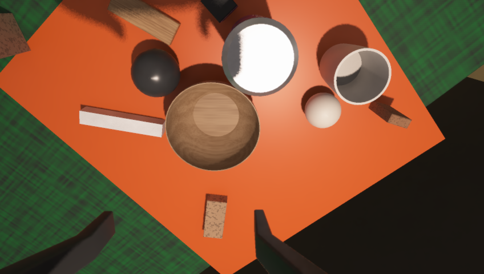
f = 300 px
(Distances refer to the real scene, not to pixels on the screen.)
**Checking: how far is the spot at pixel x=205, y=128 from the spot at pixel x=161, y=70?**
9.5 cm.

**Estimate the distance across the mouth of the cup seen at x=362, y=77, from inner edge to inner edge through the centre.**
4.8 cm.

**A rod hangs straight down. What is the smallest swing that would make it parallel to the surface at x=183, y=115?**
39°.

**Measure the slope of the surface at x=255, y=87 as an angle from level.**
0°.

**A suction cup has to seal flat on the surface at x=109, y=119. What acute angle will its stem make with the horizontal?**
90°.

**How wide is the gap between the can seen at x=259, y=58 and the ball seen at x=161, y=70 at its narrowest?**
5.5 cm.

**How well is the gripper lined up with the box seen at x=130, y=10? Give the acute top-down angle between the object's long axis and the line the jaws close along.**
31°.

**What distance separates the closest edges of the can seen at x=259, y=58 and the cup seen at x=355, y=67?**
5.0 cm.

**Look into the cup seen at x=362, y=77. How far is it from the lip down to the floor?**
6.2 cm.

